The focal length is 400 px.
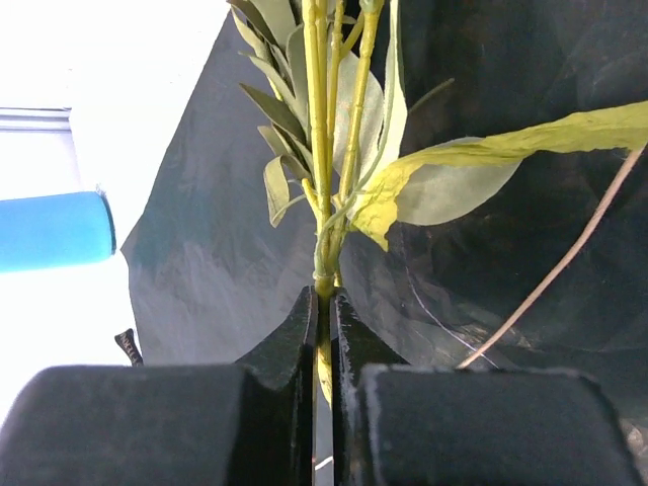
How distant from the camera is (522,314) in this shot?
121mm

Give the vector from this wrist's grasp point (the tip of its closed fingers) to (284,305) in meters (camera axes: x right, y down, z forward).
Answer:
(-0.023, 0.014, 0.077)

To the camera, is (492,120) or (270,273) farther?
(270,273)

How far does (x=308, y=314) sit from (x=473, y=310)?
5.9cm

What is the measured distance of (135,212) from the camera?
43.0cm

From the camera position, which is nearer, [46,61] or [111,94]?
[111,94]

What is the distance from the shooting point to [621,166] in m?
0.095

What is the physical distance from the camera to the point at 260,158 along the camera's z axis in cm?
21.9

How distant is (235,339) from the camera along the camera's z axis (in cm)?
28.4

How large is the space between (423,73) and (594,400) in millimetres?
123

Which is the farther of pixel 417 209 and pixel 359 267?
pixel 359 267

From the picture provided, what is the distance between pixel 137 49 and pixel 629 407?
1.335 feet

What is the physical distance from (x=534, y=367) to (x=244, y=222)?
17.7cm

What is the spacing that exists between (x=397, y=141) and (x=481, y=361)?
0.079 metres

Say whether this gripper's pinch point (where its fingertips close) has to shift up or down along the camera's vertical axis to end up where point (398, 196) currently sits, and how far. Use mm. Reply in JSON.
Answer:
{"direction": "up", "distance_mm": 35}

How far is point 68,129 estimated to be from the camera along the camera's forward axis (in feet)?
2.252

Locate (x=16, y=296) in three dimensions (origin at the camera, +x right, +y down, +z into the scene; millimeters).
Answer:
(-496, 78, 625)

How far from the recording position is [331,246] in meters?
0.127

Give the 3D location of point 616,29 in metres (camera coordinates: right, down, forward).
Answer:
(0.068, -0.051, 0.092)

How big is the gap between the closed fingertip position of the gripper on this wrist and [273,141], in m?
0.064

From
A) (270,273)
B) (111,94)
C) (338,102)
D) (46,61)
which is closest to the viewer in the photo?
(338,102)

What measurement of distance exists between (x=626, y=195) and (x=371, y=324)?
105 mm

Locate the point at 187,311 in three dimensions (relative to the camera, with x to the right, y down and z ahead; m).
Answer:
(-0.124, 0.056, 0.348)

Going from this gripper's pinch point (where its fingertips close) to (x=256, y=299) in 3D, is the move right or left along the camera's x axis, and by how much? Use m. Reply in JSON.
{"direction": "left", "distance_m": 0.043}

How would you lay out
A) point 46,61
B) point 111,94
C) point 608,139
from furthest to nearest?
point 46,61 → point 111,94 → point 608,139

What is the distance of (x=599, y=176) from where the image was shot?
9.9 cm

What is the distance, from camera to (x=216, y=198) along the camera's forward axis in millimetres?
271
